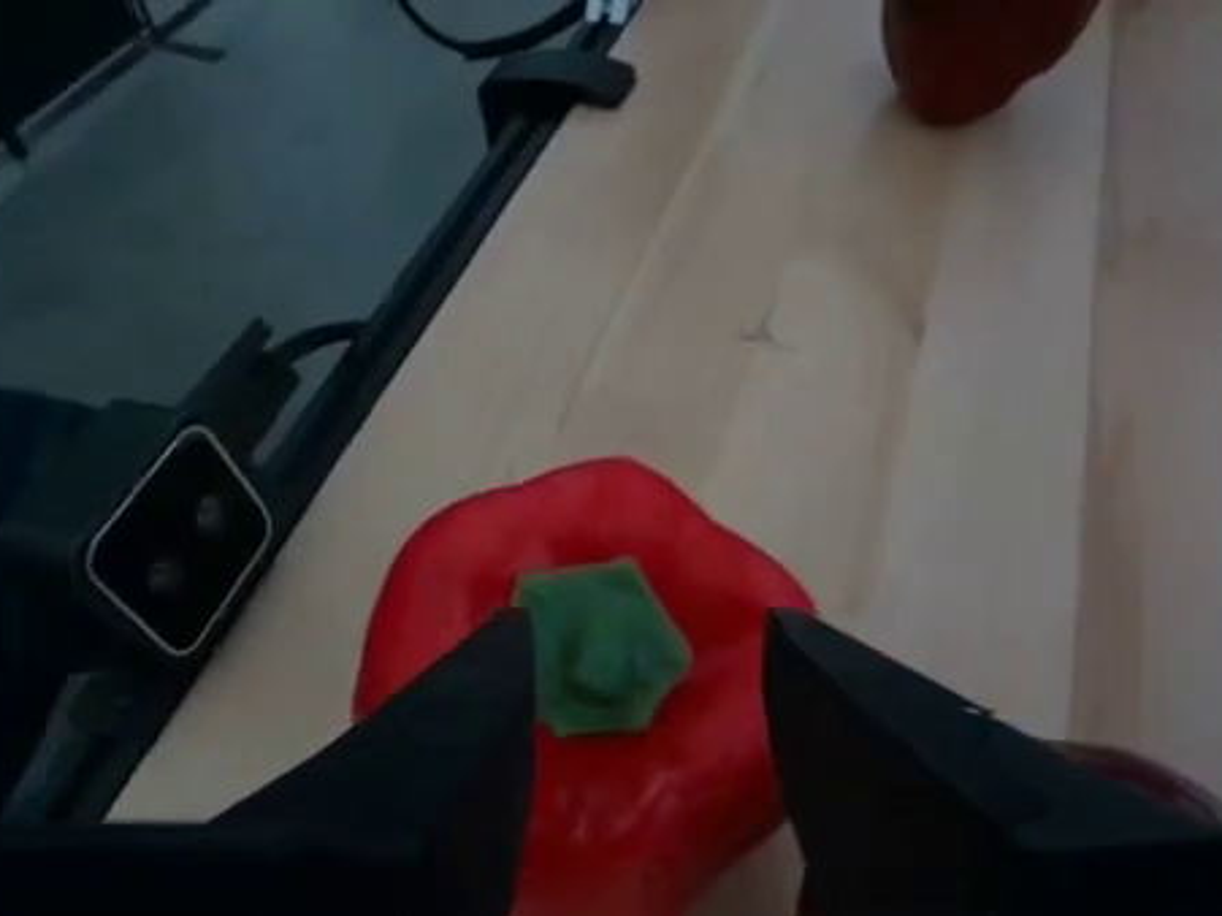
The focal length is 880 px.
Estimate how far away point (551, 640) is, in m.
0.125
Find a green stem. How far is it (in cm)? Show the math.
Location: (602, 646)
Edge pixels: (588, 565), (624, 732)
Apparent size = √((624 - 588)² + (732 - 565)²) = 171 px
Real size ≈ 2.4 cm
Depth = focal length × real size / apparent size = 880 × 2.4 / 171 = 12.4 cm
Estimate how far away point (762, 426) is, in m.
0.248
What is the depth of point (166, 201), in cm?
160.9
